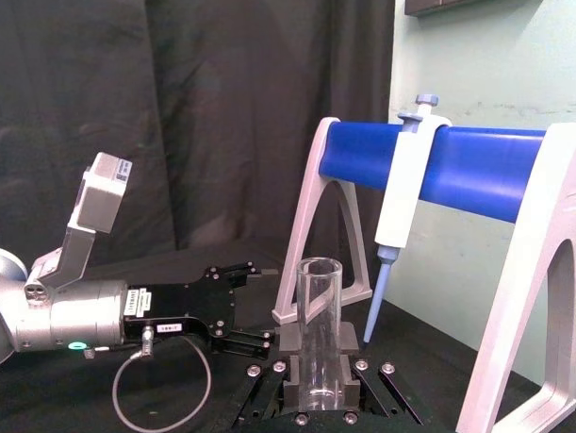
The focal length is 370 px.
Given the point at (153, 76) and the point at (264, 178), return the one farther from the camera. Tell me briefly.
Farther: the point at (264, 178)
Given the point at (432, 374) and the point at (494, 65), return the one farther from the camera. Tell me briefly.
Farther: the point at (494, 65)
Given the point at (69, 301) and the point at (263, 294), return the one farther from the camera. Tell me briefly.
Farther: the point at (263, 294)
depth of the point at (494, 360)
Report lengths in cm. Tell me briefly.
Depth: 27.1 cm.
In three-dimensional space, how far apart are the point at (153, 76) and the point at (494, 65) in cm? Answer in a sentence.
It's about 61.3 cm.
